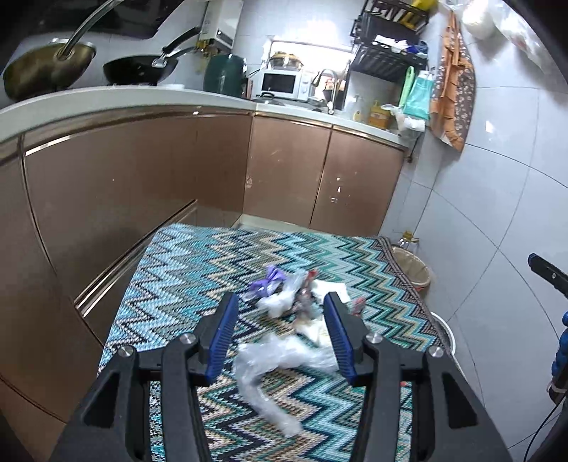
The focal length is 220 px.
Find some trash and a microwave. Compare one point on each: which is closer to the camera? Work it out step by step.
Trash: pixel (263, 288), depth ≈ 33.2 cm
Microwave: pixel (294, 85), depth ≈ 135.0 cm
Comparison: 33.2 < 135.0
Closer: trash
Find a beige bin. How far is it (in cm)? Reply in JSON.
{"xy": [413, 267], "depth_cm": 93.8}
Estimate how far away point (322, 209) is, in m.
1.302
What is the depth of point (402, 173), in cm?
105.1
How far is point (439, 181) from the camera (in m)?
0.862
